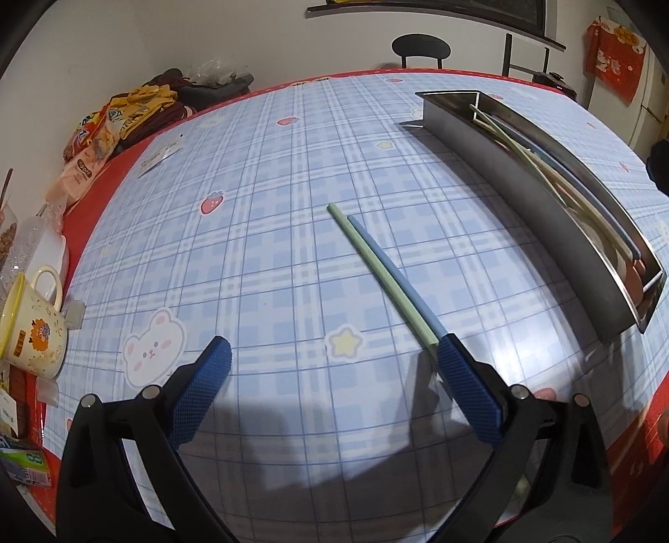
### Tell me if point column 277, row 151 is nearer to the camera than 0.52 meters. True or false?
True

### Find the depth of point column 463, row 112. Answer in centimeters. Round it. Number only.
24

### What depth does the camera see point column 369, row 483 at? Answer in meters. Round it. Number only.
0.09

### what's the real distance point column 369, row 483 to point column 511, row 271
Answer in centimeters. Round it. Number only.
15

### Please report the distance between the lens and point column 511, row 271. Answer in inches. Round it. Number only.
5

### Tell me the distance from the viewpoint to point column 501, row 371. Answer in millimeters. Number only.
106

